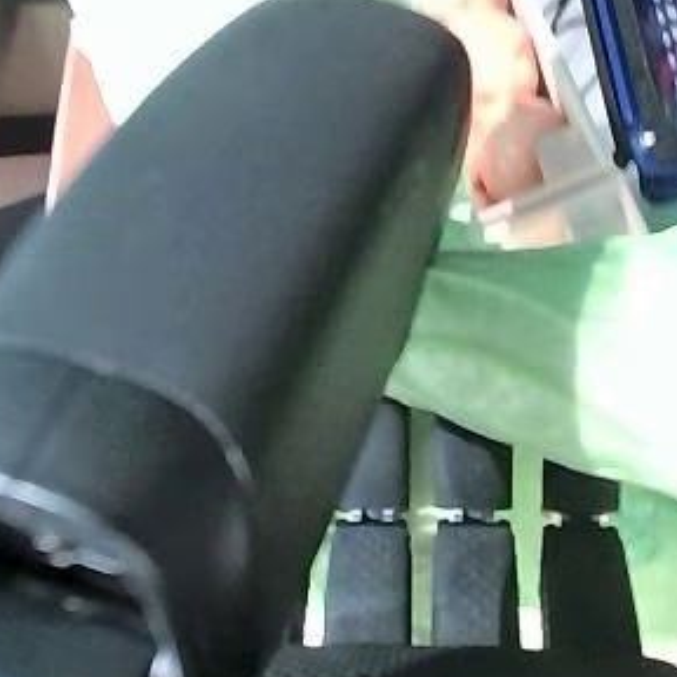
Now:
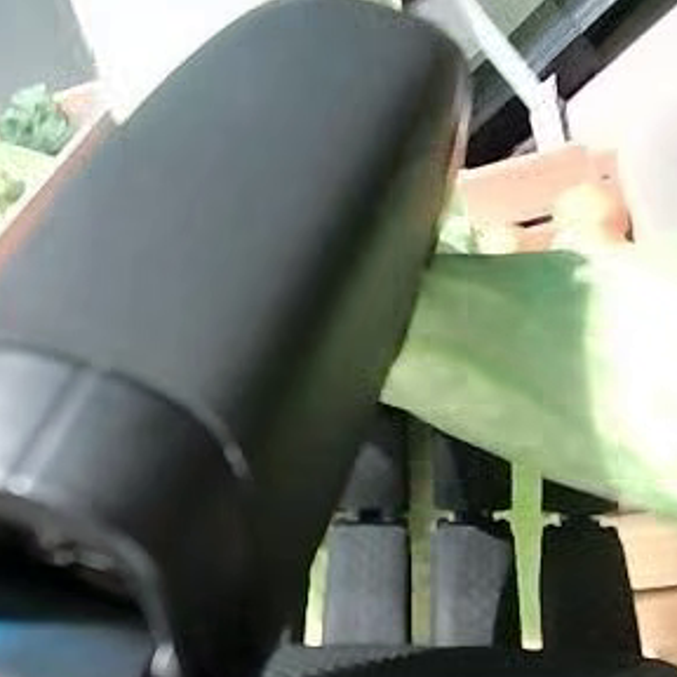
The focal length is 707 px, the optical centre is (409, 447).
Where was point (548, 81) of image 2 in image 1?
out of view
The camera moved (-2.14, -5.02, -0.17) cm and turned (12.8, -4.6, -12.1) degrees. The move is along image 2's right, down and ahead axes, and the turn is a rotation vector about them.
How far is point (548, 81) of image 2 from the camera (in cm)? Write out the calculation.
In image 1: out of view, so can't triangulate
Depth by eye ≈ 177.0 cm
